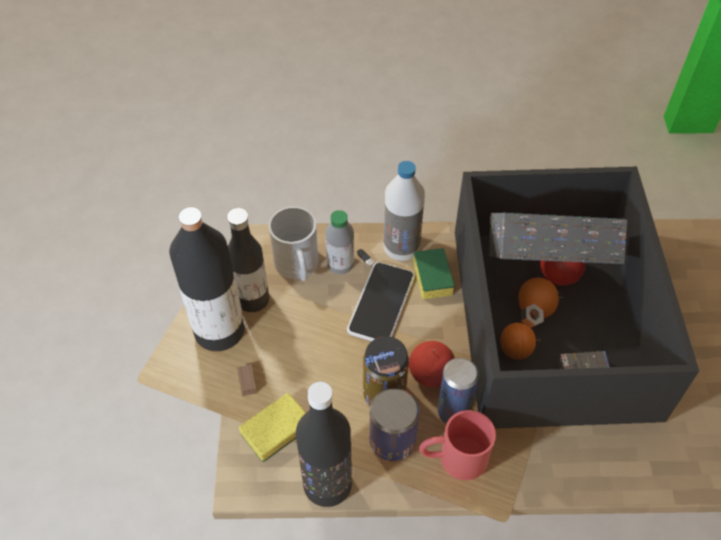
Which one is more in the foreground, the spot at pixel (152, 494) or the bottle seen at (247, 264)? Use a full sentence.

The spot at pixel (152, 494) and the bottle seen at (247, 264) differ in depth, and the closer of them is the bottle seen at (247, 264).

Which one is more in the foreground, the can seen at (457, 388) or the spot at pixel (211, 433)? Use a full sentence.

The can seen at (457, 388) and the spot at pixel (211, 433) differ in depth, and the closer of them is the can seen at (457, 388).

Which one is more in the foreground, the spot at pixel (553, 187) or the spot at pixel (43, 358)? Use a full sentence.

The spot at pixel (553, 187) and the spot at pixel (43, 358) differ in depth, and the closer of them is the spot at pixel (553, 187).

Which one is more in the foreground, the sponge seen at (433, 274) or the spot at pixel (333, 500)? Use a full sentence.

The sponge seen at (433, 274) and the spot at pixel (333, 500) differ in depth, and the closer of them is the spot at pixel (333, 500).

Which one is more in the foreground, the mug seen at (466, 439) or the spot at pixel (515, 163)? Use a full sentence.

The mug seen at (466, 439) and the spot at pixel (515, 163) differ in depth, and the closer of them is the mug seen at (466, 439).

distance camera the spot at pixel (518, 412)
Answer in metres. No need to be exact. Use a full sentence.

The camera sees the spot at pixel (518, 412) at a depth of 1.3m.

